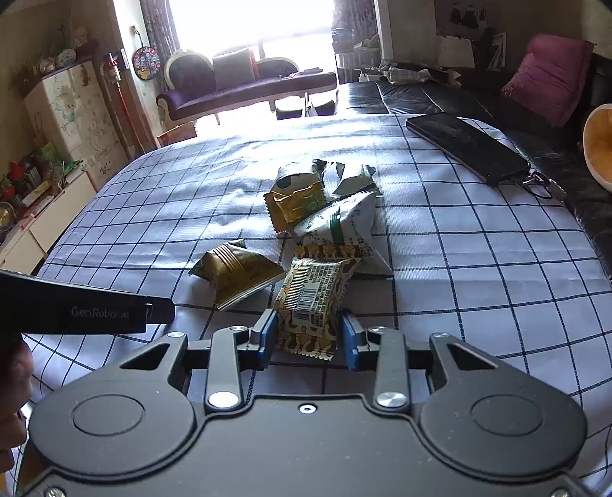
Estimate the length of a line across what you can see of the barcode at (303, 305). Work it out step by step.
True size ≈ 1.5 cm
Edge pixels: (301, 319), (308, 288)
Size in pixels = √((308 - 301)² + (319 - 288)²) = 32 px
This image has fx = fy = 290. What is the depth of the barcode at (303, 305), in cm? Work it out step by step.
Depth = focal length · true size / size in pixels = 290 · 1.5 / 32 = 13.6 cm
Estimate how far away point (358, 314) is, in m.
0.165
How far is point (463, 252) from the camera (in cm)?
18.3
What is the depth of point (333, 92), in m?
2.164
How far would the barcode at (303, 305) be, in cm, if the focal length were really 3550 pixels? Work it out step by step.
Depth = focal length · true size / size in pixels = 3550 · 1.5 / 32 = 166.4 cm
